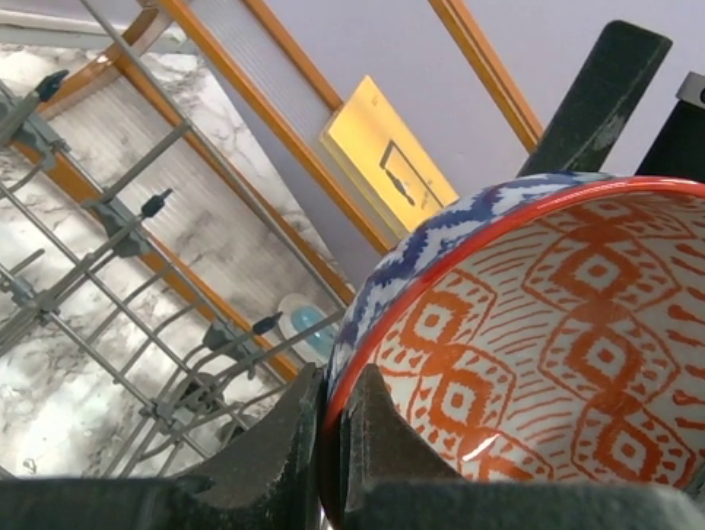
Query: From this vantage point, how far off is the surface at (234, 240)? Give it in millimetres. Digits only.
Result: 581
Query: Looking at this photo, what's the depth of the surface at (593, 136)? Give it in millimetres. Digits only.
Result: 186
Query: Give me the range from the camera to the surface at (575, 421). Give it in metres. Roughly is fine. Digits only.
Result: 0.17
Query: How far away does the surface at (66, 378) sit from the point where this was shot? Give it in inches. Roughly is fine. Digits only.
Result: 14
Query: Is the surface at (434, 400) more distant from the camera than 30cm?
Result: no
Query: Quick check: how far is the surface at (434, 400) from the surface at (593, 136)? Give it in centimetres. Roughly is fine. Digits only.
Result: 10
